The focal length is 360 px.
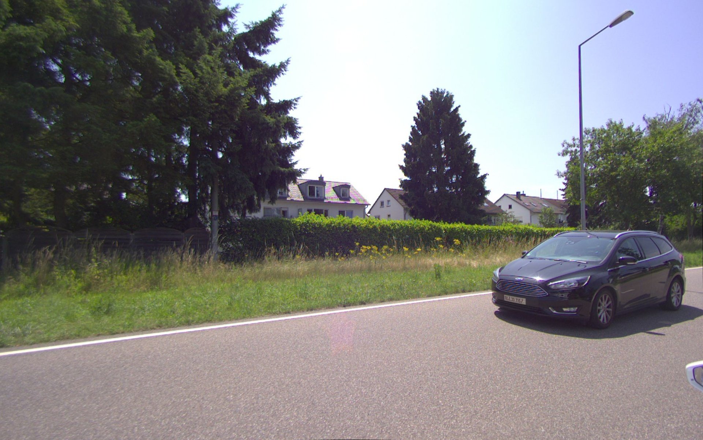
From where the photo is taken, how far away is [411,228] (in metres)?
21.8

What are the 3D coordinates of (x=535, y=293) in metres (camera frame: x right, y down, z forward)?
(3.25, 1.22, 6.46)

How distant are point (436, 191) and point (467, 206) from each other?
3.88m

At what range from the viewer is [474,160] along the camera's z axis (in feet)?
114

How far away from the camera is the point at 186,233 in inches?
618

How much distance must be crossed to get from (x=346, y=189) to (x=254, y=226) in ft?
119

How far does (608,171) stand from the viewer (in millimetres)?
29264

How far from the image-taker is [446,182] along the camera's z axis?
34.7 meters

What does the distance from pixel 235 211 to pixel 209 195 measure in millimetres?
4246

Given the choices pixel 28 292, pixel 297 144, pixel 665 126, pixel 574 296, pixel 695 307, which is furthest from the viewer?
pixel 665 126

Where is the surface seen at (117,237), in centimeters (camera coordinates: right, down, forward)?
(-944, 58, 1436)

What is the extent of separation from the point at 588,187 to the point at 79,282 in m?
39.4

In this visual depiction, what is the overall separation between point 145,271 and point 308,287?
4.02 metres

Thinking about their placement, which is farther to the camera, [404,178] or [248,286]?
[404,178]

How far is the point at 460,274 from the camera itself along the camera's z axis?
11069 mm

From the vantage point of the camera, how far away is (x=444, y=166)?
3606 cm

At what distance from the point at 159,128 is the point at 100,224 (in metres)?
4.82

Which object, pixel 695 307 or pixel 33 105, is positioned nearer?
pixel 695 307

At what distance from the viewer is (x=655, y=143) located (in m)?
27.0

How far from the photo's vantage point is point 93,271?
8287 millimetres

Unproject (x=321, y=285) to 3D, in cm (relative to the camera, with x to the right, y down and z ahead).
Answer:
(-79, 145, 867)

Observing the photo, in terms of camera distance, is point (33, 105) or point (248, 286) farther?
point (33, 105)

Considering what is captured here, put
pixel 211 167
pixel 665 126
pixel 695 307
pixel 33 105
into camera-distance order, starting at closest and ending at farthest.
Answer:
pixel 695 307 → pixel 33 105 → pixel 211 167 → pixel 665 126
